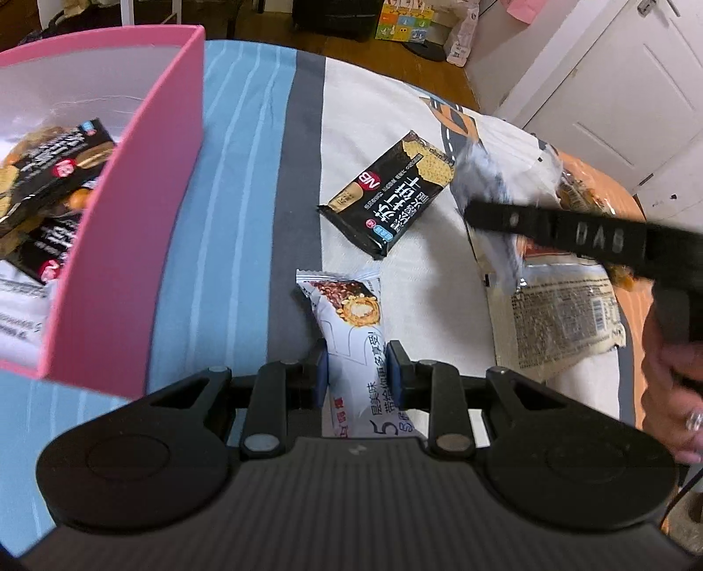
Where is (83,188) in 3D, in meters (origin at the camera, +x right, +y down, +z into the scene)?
(-0.176, -0.054, 0.152)

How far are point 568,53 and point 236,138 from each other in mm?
1156

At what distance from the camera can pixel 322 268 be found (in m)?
0.21

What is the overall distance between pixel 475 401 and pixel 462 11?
1661 mm

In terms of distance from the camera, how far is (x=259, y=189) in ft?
0.74

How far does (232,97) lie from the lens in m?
0.26

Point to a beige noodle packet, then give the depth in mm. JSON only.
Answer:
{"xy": [567, 316], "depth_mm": 210}

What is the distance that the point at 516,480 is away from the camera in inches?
1.79

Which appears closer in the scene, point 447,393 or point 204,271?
point 447,393

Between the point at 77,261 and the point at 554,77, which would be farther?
the point at 554,77

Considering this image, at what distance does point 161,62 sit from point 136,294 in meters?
0.15

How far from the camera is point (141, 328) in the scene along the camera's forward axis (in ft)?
0.49

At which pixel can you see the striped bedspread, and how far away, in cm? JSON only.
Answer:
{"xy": [246, 185], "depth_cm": 22.3}

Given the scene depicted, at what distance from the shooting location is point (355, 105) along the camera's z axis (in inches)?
11.30

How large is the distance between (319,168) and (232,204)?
0.07m

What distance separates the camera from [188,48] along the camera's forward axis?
128 mm

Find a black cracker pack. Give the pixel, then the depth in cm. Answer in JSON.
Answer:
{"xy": [391, 193], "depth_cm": 23.0}

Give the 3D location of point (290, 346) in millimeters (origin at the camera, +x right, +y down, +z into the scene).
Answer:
(-38, 44, 186)

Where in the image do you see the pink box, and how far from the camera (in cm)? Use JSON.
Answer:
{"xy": [132, 246], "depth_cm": 12.6}

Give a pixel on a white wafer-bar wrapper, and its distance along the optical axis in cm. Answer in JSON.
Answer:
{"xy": [352, 325], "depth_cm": 15.0}

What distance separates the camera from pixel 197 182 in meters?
0.21

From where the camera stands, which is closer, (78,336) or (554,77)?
(78,336)
